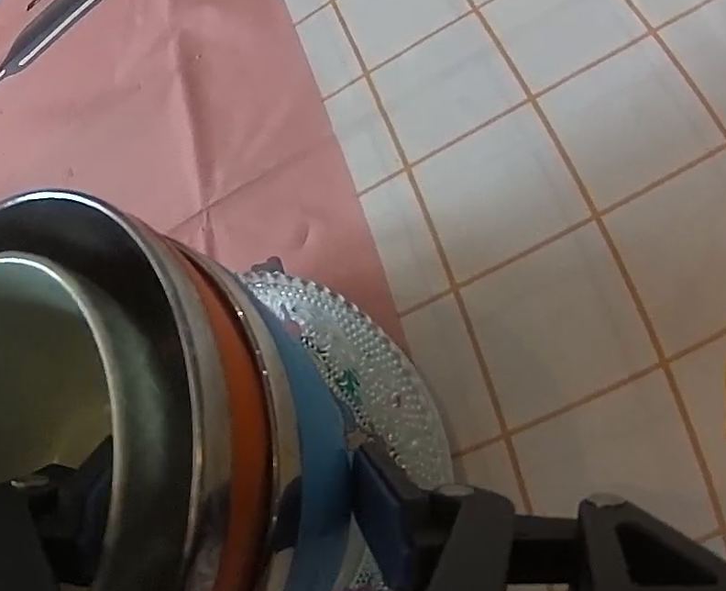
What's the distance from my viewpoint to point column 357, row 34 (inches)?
10.1 in

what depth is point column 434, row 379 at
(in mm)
202 mm

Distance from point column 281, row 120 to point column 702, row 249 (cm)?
16.3 cm

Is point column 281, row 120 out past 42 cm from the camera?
No

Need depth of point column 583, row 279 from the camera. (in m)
0.190 m

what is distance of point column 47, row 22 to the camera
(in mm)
391 mm

